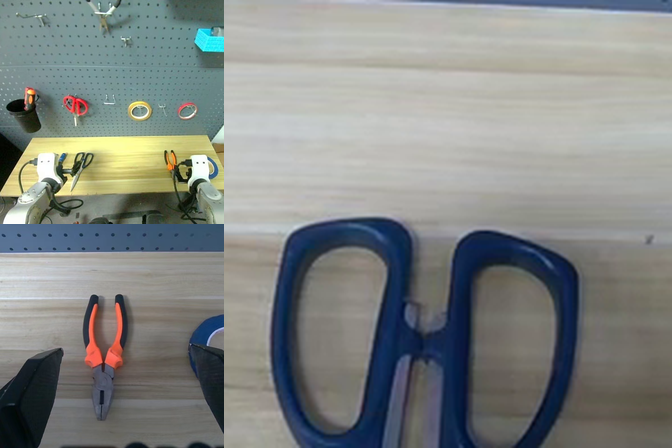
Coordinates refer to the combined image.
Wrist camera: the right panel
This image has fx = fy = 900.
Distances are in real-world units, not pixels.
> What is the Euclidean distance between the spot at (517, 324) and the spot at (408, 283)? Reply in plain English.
3.2 cm
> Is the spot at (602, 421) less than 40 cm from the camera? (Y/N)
Y.
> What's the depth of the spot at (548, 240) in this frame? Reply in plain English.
It's about 26.0 cm away.
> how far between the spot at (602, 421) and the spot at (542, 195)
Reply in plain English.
Best guess: 7.4 cm.
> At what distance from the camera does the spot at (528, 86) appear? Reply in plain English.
The depth is 29.4 cm.
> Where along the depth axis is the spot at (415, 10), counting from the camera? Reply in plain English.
I'd estimate 31.2 cm.
